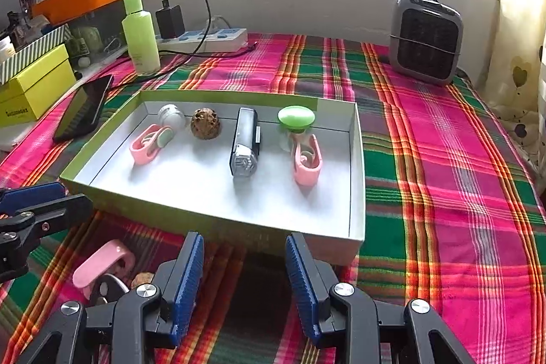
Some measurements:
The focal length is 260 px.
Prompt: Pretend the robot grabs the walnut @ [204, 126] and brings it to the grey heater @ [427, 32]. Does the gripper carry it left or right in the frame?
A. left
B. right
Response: B. right

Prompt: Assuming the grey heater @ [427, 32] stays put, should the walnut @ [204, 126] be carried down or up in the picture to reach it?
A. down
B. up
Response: B. up

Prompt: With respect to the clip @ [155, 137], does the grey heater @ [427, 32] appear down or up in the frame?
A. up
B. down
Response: A. up

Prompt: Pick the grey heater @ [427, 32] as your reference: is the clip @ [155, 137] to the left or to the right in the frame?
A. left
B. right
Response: A. left

